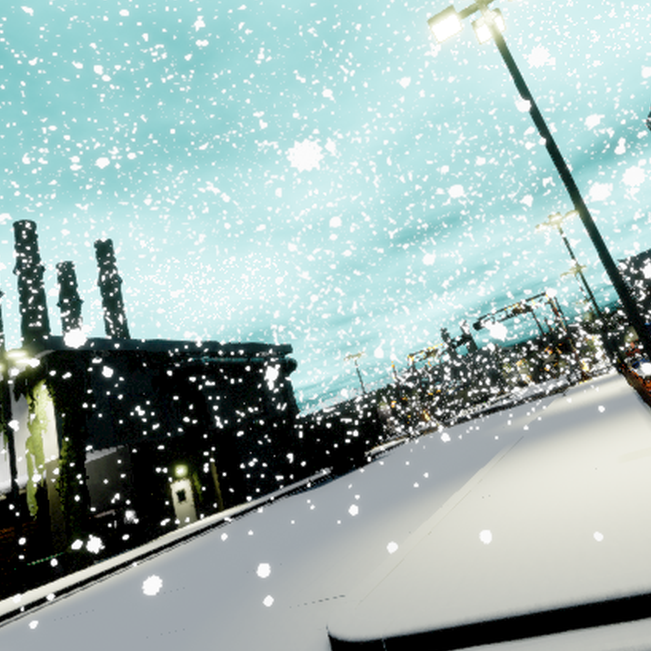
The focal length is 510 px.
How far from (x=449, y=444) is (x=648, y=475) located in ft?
74.1

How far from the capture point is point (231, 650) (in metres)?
7.30

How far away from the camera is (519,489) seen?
30.8ft

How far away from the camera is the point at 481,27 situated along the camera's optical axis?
11.0 m

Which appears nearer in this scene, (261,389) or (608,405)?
(608,405)

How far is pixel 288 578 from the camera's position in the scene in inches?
402

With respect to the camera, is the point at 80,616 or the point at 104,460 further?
the point at 104,460

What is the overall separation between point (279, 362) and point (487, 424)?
1648 cm

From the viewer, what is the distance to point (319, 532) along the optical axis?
1444 cm

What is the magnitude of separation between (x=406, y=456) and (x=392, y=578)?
1022 inches

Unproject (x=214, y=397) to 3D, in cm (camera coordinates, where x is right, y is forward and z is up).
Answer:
(-741, 3661, -460)

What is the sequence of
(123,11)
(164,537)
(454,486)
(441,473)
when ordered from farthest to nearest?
(164,537)
(441,473)
(454,486)
(123,11)

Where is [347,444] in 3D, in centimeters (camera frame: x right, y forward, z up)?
(168, 3501, -761)

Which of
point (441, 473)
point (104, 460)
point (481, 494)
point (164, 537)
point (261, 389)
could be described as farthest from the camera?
point (261, 389)

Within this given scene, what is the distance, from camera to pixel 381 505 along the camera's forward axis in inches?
606

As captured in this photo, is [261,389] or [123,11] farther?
[261,389]

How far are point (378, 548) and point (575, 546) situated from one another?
513 cm

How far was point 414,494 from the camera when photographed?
15284 millimetres

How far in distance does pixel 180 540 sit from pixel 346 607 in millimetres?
20280

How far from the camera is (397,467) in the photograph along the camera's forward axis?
26.4 m

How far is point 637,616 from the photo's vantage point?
13.4ft

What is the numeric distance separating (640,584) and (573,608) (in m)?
0.56

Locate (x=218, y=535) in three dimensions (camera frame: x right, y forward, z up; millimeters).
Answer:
(-4206, 22639, -8377)
